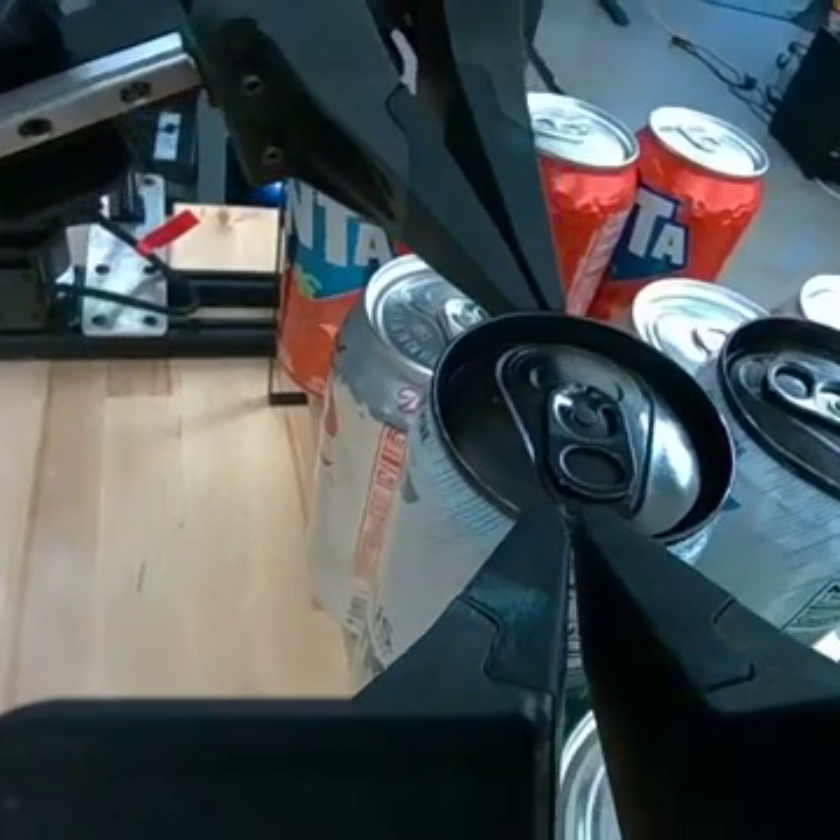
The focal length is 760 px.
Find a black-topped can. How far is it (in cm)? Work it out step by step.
Pixel: (568, 418)
Edges: (395, 507), (709, 400)
Span in pixels = √((709 − 395)² + (507 − 400)²) = 332 px
Actual span ≈ 6.0 cm
Depth = focal length × actual span / span in pixels = 760 × 6.0 / 332 = 13.7 cm
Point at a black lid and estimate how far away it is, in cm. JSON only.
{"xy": [831, 407], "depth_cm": 14.9}
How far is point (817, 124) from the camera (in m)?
3.196
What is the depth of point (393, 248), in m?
0.264
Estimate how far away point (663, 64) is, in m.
3.587
